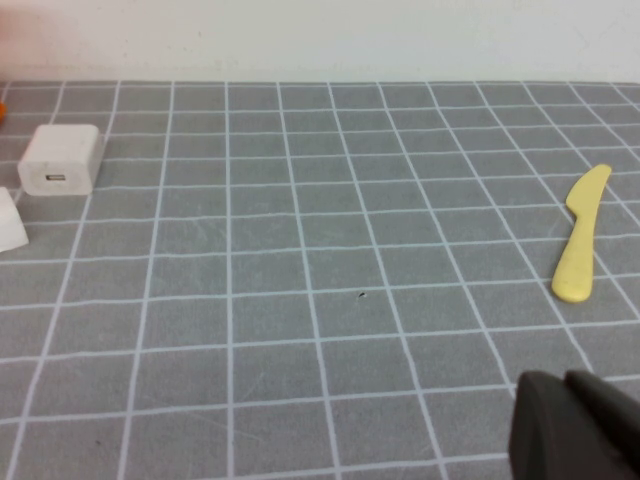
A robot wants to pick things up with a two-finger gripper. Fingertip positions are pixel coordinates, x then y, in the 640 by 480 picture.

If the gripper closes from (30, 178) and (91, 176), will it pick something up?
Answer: No

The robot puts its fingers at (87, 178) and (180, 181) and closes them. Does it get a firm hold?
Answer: No

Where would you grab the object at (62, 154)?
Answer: [[13, 195], [104, 140]]

